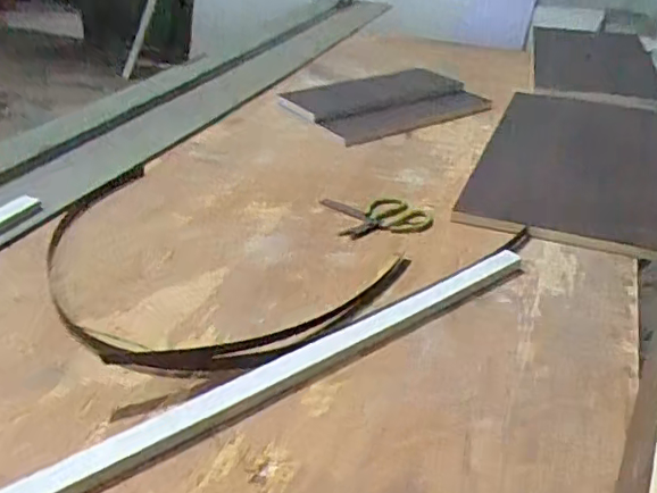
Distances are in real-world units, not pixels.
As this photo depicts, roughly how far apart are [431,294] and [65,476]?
1.589 feet

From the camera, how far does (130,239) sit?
1.017 metres

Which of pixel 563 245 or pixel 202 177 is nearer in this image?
pixel 563 245

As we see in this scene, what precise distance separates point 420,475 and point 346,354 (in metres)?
0.185

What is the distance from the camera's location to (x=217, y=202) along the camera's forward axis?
1.131 m

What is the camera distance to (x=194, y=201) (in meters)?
1.122

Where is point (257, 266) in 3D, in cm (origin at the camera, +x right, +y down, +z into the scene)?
(-10.6, 3.0, 97.5)

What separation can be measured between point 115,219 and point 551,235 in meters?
0.700

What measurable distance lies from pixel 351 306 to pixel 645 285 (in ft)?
1.464

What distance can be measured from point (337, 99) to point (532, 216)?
660mm

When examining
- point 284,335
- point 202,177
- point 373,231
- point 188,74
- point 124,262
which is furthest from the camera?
point 188,74

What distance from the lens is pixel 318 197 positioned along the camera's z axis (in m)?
1.168

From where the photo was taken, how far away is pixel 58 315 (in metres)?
0.845

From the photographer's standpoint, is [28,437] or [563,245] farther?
[563,245]

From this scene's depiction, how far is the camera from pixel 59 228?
1.032 m

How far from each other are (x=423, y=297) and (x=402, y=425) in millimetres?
209

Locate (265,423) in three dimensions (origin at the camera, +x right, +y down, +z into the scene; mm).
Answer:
(-67, 188, 695)

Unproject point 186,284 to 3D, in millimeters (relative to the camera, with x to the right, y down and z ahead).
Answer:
(-200, 54, 926)

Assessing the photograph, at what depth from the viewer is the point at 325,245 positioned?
103.3cm

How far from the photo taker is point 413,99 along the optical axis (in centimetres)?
148.8

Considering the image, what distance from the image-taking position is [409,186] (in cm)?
120.9

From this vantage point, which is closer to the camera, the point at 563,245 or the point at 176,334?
the point at 176,334

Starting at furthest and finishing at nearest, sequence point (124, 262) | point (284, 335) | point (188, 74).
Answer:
point (188, 74) → point (124, 262) → point (284, 335)
